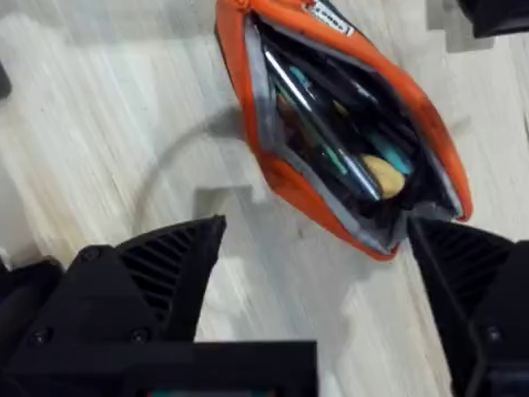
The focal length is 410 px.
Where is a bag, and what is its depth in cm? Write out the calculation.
Location: (284, 180)
Edge pixels: (254, 153), (410, 75)
Apparent size = √((410 - 254)² + (153 - 75)²) = 174 px
Physical size ≈ 10.9 cm
Distance = focal length × physical size / apparent size = 410 × 10.9 / 174 = 25.7 cm
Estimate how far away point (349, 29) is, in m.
0.275
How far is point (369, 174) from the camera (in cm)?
30.4
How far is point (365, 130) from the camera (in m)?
0.298
